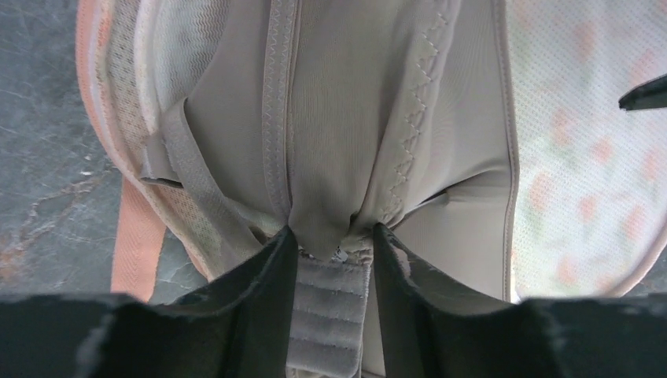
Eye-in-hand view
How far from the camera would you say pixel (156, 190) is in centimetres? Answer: Around 13.3 centimeters
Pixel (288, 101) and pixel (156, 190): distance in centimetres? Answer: Around 6.6 centimeters
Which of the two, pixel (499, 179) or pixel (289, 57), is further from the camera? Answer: Pixel (499, 179)
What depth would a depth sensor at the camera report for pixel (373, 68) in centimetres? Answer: Around 11.2 centimeters
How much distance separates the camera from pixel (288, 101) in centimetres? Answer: Around 11.1 centimeters
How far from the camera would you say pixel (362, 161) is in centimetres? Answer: Around 12.0 centimeters
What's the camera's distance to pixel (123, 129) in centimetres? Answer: Around 11.7 centimeters
